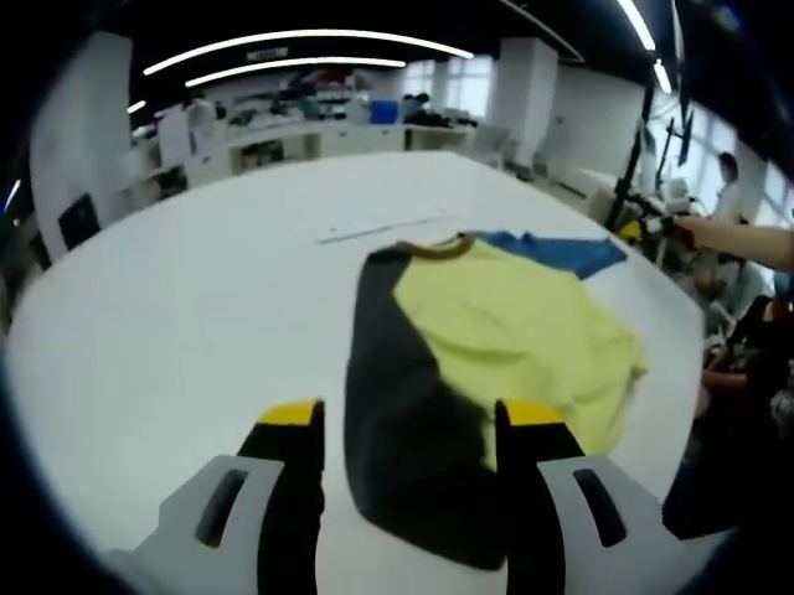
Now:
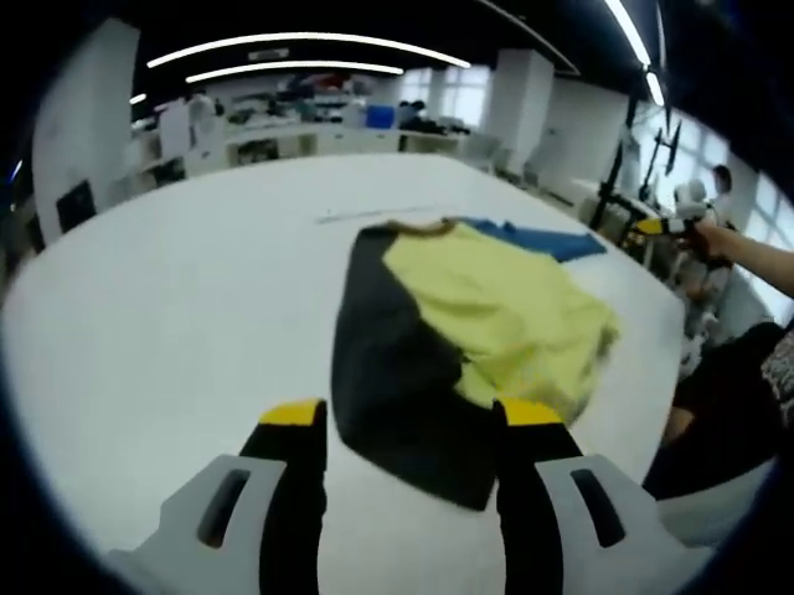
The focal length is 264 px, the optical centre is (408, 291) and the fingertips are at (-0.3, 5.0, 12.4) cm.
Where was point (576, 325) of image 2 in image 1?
[604, 362]
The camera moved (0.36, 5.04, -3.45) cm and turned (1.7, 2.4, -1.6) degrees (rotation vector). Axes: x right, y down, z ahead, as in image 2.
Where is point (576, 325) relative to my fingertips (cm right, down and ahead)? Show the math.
Match in image 1: (604, 362)
Lens distortion: too large to triangulate
Depth by eye: about 25.0 cm
Right of the camera: about 18.8 cm
Down from the camera: about 3.8 cm
From the fingertips = (right, down, depth) - fingertips = (18.8, 3.8, 25.0) - (-0.3, 5.0, 12.4) = (19.1, -1.2, 12.6) cm
If I closed now, would that point be between the fingertips? no
